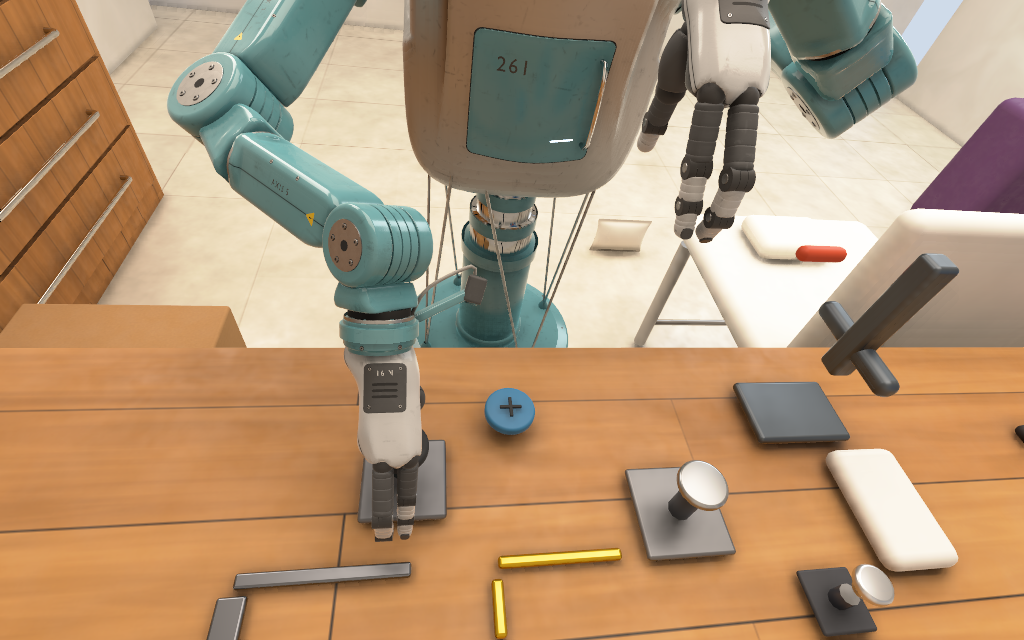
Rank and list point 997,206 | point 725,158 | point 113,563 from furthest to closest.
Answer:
point 997,206 > point 113,563 > point 725,158

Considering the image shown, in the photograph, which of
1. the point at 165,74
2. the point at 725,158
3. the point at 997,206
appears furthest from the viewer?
the point at 165,74

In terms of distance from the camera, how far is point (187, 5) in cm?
315.5

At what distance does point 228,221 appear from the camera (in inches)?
74.14

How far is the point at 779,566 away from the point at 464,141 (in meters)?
0.706

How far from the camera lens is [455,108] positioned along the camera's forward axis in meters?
0.749

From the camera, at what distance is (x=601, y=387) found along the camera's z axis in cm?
66.5

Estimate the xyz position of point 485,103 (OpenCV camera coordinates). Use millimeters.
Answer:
(-39, -321, 737)

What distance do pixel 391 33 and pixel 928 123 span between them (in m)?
3.770

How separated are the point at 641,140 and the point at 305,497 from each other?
1.577ft

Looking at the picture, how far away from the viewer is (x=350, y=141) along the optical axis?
2.368 metres

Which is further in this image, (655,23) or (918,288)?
(655,23)

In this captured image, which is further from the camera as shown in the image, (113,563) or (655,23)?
(655,23)

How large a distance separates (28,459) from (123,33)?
3.072m

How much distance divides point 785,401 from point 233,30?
79.6 cm

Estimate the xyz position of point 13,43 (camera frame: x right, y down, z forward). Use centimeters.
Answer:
(-122.3, -67.8, 121.9)

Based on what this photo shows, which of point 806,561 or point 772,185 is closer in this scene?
point 806,561

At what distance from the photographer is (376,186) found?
2153mm

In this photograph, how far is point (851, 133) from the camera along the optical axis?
319.4cm

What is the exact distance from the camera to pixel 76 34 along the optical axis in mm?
1434

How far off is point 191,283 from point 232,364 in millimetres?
1279

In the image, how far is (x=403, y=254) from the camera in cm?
39.3

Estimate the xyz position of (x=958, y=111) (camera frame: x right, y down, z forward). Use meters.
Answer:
(2.968, -1.386, 3.301)
